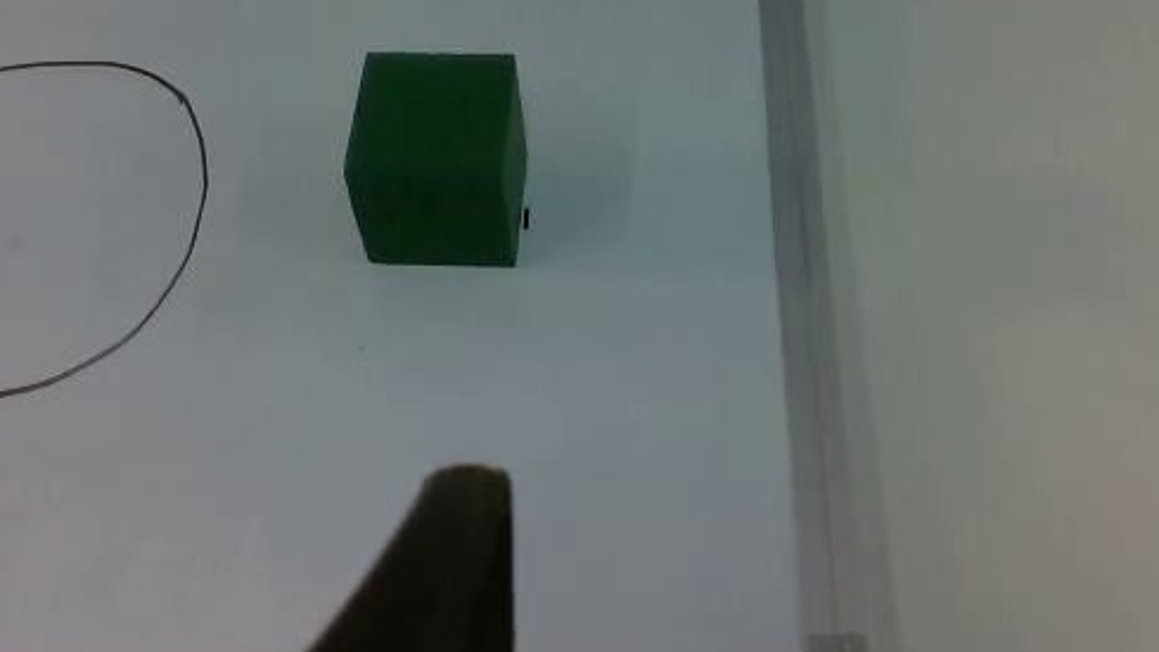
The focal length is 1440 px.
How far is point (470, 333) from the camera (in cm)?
45.1
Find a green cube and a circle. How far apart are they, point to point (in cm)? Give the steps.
Green cube: pixel (439, 160), depth ≈ 43.1 cm
Circle: pixel (20, 235), depth ≈ 49.0 cm
Offset in the image plane ≈ 14.8 cm
Depth offset = 49.0 − 43.1 = 5.9 cm
Straight-line distance = √(offset in the image plane² + depth offset²) = √(14.8² + 5.9²) = 15.9 cm
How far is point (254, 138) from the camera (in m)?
0.510
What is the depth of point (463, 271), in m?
0.467
